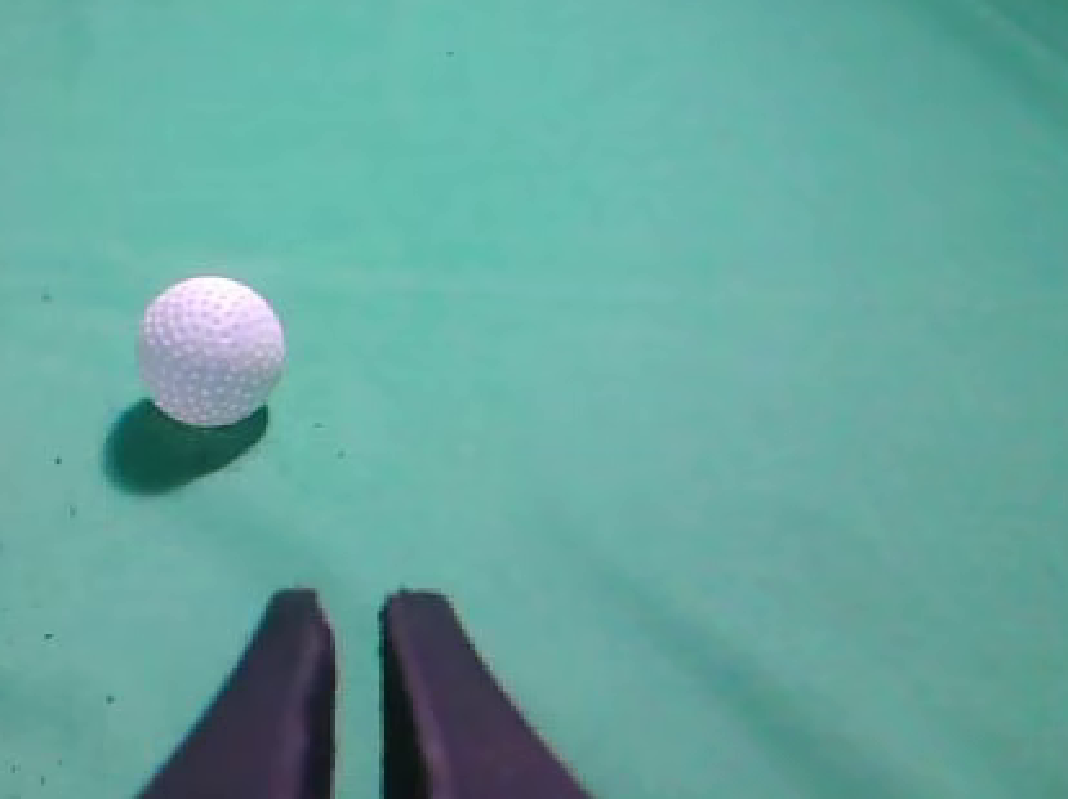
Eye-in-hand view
**Question:** Pushed sideways the long way to the frame's border, which border does the ball hit, left or right?
**Answer:** right

**Question:** If the ball were pushed a little toward the right edge of the frame, would it get farther from the centre?
**Answer:** no

